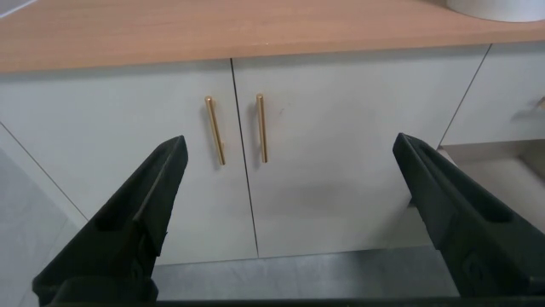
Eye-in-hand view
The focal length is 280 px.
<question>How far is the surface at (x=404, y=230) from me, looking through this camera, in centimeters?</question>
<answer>Its depth is about 81.8 centimeters.</answer>
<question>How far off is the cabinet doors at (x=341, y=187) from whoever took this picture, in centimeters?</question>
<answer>Depth: 64.4 centimeters.</answer>
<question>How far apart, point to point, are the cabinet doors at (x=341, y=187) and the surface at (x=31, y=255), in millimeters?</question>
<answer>approx 639 millimeters</answer>
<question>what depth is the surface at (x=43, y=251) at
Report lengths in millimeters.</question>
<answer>It's roughly 552 millimeters from the lens.</answer>
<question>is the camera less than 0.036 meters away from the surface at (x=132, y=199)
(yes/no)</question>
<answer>No</answer>
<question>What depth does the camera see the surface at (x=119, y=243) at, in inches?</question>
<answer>2.9 inches, roughly.</answer>
